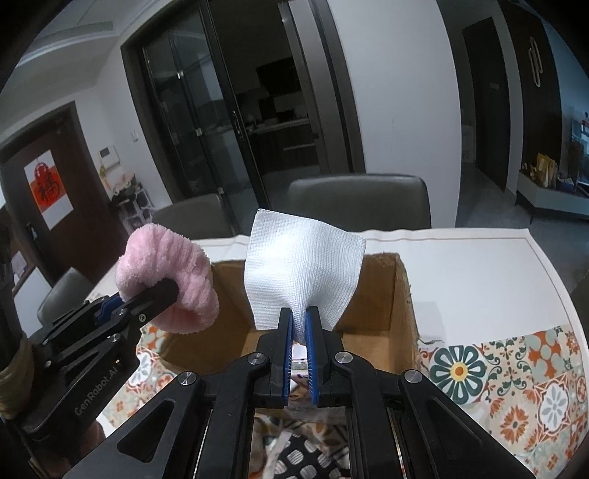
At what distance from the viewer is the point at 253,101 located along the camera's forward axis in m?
2.915

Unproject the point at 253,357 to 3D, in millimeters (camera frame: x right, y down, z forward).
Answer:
(-16, 38, 76)

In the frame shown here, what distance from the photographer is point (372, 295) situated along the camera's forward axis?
10.09 inches

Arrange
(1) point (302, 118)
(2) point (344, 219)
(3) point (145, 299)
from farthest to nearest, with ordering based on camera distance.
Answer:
(1) point (302, 118) > (2) point (344, 219) > (3) point (145, 299)

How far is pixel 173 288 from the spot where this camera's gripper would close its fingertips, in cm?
8.5

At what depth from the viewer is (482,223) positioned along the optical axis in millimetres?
1469

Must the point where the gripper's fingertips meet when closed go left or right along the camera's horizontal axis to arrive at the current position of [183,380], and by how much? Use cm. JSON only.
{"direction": "left", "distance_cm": 4.1}

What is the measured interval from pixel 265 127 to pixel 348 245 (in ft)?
11.382

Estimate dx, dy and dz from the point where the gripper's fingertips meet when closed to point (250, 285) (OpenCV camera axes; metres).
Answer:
(-0.028, -0.018, 0.001)

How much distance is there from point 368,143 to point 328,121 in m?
0.327

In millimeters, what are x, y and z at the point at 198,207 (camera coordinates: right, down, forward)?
(-327, -151, 686)

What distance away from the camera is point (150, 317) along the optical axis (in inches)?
4.38

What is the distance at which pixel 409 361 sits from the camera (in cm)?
14.0

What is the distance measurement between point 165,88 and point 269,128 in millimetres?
1965

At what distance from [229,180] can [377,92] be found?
3.959ft

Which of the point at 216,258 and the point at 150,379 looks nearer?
the point at 150,379

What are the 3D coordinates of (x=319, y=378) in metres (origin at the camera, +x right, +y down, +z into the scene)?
(0.007, 0.043, 0.070)

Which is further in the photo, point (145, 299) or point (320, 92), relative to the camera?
point (320, 92)

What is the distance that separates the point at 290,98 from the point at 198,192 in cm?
227.2

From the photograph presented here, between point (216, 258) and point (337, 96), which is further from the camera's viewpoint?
point (337, 96)

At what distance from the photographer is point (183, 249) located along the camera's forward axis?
0.146 meters

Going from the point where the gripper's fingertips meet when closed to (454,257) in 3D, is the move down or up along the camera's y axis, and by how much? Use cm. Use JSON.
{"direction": "up", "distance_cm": 2.9}

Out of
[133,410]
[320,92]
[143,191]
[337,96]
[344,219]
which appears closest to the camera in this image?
[133,410]

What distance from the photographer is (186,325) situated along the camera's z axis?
15.3 centimetres

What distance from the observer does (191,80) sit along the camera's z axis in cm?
110.7

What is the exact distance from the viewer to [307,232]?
0.133m

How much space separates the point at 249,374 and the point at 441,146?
135.1 cm
